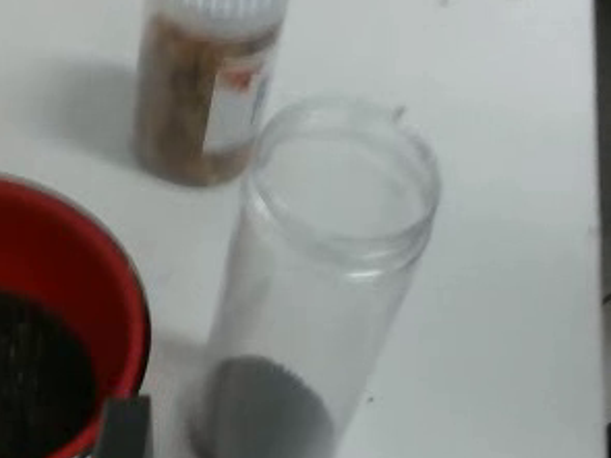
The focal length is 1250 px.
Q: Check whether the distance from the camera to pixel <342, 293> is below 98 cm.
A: yes
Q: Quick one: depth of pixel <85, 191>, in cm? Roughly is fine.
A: It's roughly 60 cm from the lens.
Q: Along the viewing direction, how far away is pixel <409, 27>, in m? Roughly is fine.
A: Roughly 0.72 m from the viewpoint.
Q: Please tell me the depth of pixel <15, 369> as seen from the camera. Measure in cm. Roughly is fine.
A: About 49 cm from the camera.
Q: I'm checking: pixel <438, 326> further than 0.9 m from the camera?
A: no
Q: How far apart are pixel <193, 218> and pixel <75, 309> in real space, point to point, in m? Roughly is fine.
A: I'd say 0.10 m.
